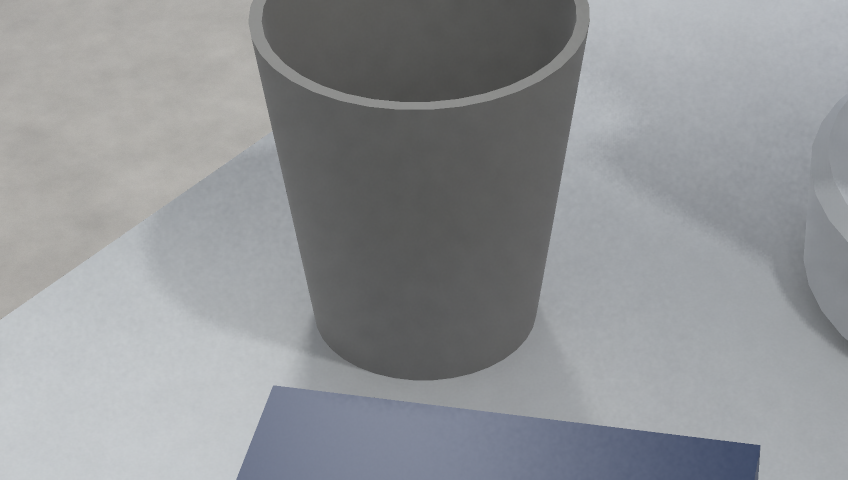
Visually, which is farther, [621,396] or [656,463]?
[621,396]

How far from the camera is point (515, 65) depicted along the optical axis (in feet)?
2.27

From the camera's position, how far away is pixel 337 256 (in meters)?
0.67

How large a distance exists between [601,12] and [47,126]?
1398 millimetres

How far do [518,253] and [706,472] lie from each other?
3.87 inches

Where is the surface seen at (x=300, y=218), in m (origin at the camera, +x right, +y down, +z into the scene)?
(-0.028, -0.005, 0.672)

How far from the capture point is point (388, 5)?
693 mm

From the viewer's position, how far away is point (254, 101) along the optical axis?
2193 mm

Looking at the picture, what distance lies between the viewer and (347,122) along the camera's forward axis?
0.63 metres

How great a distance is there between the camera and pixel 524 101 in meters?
0.64

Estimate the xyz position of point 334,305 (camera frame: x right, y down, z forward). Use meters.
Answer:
(-0.021, 0.015, 0.681)

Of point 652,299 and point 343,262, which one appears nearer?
point 343,262

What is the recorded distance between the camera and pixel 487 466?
591mm

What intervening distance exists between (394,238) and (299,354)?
0.05 m

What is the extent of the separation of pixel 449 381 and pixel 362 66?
0.258 ft

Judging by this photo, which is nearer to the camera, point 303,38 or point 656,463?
point 656,463

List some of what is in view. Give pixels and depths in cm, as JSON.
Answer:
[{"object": "cup", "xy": [421, 179], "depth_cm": 64.1}]

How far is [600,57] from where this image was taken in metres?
0.80
